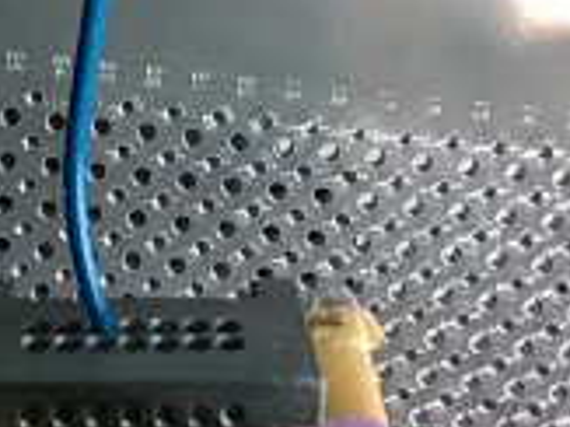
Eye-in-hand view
1. Out of the surface at (540, 376) and the surface at (253, 15), which is closer in? Format: JSON
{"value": "surface at (253, 15)"}
2. How far does the surface at (236, 99) lie from the point of view of this shot? In millimeters, please. Format: JSON
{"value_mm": 445}
3. How far is the surface at (253, 15) away from the surface at (236, 99)? In millimeters, please. Format: JSON
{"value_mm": 36}
4. Can you tell how far the surface at (138, 169) is from the camera? In millimeters, please. Format: JSON
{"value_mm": 453}
5. Estimate how far from the lens the surface at (229, 285) is. In millimeters, please. Format: JSON
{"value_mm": 474}
